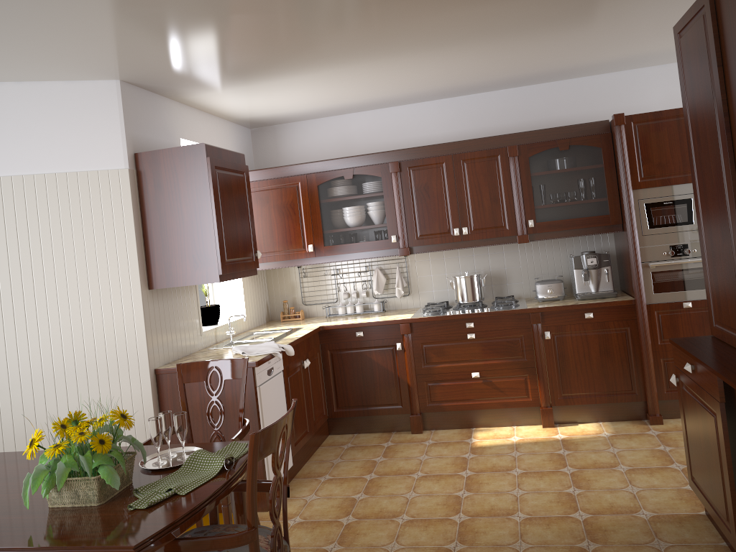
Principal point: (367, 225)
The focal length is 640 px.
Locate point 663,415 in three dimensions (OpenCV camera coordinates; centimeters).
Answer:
(195, 125, 419)

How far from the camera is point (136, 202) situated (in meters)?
3.58

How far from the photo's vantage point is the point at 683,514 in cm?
288

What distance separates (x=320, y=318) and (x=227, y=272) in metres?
1.69

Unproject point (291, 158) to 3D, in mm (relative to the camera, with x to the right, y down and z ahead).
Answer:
(-641, -558, 5320)

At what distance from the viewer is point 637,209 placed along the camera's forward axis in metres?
4.22

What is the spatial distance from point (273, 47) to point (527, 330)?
8.27 feet

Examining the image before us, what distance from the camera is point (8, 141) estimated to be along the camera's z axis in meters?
3.35

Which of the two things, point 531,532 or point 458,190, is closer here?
point 531,532

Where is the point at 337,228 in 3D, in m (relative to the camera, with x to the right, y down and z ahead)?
(-0.23, 0.02, 4.76)

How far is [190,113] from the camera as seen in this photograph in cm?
436

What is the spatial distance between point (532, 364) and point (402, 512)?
1.56 m

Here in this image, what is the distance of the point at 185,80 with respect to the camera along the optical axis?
12.2 feet

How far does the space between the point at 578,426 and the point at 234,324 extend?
2.49m

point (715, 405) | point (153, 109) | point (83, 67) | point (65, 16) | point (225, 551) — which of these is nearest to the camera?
point (225, 551)

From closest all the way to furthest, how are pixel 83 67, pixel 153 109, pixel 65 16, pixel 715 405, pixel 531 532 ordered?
pixel 715 405, pixel 65 16, pixel 531 532, pixel 83 67, pixel 153 109

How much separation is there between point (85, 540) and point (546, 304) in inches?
137

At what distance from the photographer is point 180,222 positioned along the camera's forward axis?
11.7 feet

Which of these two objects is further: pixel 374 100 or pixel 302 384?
pixel 374 100

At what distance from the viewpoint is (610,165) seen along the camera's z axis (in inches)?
171

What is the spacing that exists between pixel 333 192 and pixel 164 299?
1540 millimetres

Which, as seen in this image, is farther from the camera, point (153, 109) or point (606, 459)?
point (153, 109)

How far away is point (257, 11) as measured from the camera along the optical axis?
2.77m
